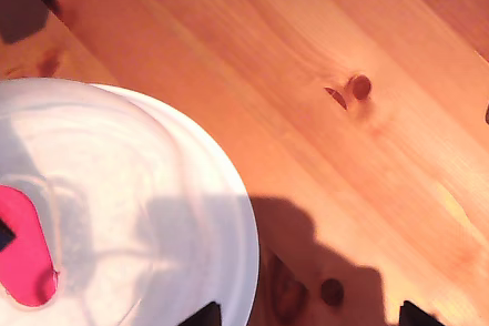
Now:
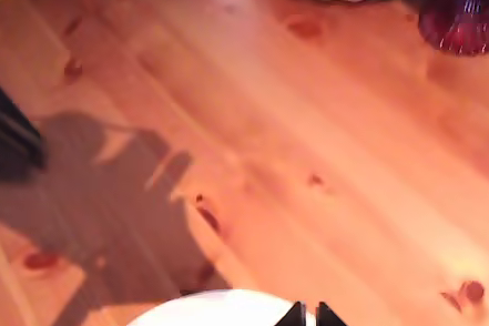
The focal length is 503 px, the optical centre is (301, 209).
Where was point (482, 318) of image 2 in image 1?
[367, 114]
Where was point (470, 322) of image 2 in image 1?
[355, 118]
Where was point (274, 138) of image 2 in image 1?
out of view
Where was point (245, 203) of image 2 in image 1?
out of view
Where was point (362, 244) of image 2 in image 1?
[239, 34]
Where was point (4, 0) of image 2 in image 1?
out of view
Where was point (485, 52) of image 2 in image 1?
out of view
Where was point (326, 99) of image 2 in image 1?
out of view
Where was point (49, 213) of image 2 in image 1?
out of view
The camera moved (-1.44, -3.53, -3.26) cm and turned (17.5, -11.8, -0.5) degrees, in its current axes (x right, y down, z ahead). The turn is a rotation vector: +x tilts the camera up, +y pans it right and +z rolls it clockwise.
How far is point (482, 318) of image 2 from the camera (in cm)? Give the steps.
Same point in image 1: (367, 114)
Lens distortion: small
With the camera's turn undone = (367, 114) rotated by (-17.5, 11.8, 0.5) degrees = (477, 270)
Disparity in y = 270 - 318 = -48 px
Pixels from centre = 270 - 209 = 61 px
Depth = (focal length * move down - pixels from centre * move ahead) / disparity = (503 * (-3.53) - 61 * (-3.26)) / (-48) = (-1775.59 - (-198.86)) / (-48) = -1576.73 / (-48) = 32.8 cm
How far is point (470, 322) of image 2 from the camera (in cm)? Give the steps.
Same point in image 1: (355, 118)
Lens distortion: small
With the camera's turn undone = (355, 118) rotated by (-17.5, 11.8, 0.5) degrees = (464, 274)
Disparity in y = 274 - 322 = -48 px
Pixels from centre = 274 - 209 = 65 px
Depth = (focal length * move down - pixels from centre * move ahead) / disparity = (503 * (-3.53) - 65 * (-3.26)) / (-48) = (-1775.59 - (-211.9)) / (-48) = -1563.69 / (-48) = 32.6 cm
